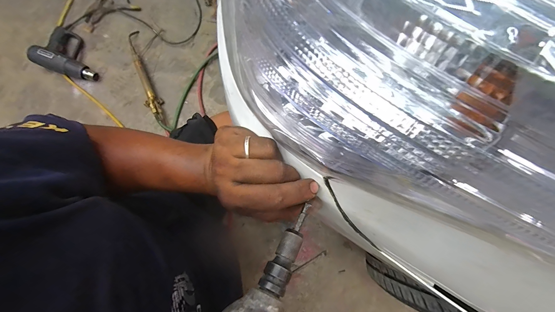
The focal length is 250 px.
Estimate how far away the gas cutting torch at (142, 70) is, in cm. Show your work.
Opposite edges: (130, 33), (160, 121)
Actual span ≈ 34.6 cm
Span in pixels = √((160 − 130)² + (121 − 33)²) = 93 px
Distance = focal length × actual span / span in pixels = 250 × 34.6 / 93 = 93.0 cm
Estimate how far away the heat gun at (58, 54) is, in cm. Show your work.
Opposite edges: (29, 47), (98, 80)
Actual span ≈ 28.4 cm
Span in pixels = √((98 − 29)² + (80 − 47)²) = 76 px
Distance = focal length × actual span / span in pixels = 250 × 28.4 / 76 = 93.4 cm
